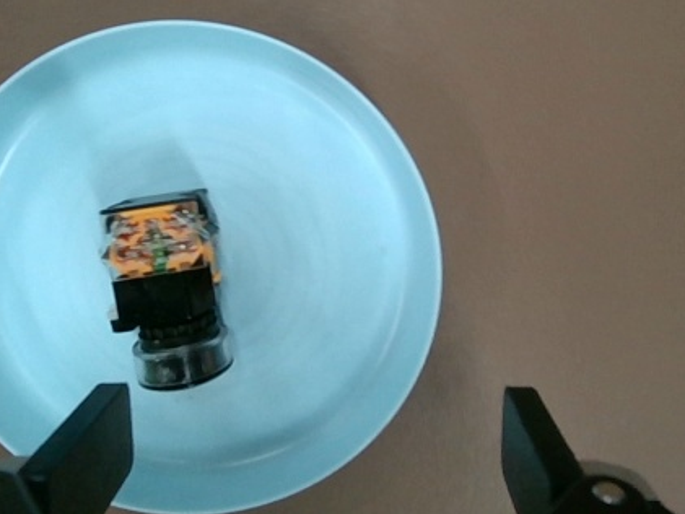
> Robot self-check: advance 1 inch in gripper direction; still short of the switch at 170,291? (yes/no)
Yes
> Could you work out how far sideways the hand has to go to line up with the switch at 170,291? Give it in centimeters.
Something like 5.4 centimeters to the left.
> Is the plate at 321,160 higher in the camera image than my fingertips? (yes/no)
Yes.
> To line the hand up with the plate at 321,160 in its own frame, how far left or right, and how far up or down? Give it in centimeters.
In the gripper's own frame, pointing the fingers straight at the plate at 321,160 calls for a shift of 0.3 centimeters to the left and 6.4 centimeters up.
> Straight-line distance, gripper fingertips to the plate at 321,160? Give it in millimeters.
The fingertips are 105 millimeters from the plate at 321,160.
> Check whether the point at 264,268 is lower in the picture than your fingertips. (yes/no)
No.
